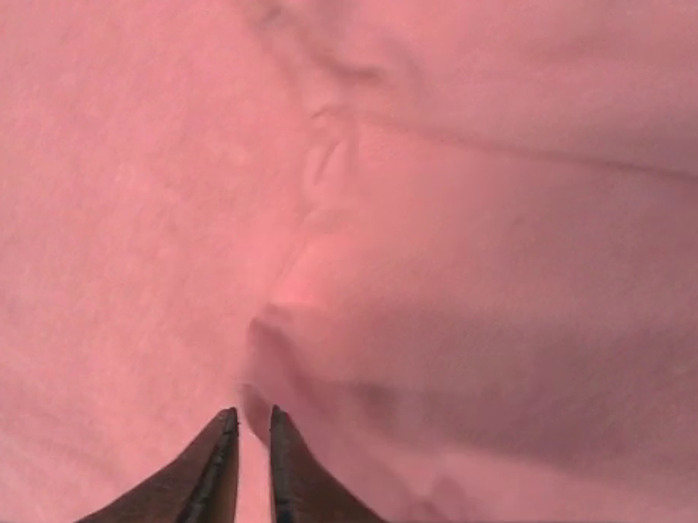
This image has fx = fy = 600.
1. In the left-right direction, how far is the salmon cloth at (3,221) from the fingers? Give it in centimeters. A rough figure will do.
left by 8
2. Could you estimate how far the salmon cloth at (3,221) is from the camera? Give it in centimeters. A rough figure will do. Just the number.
19
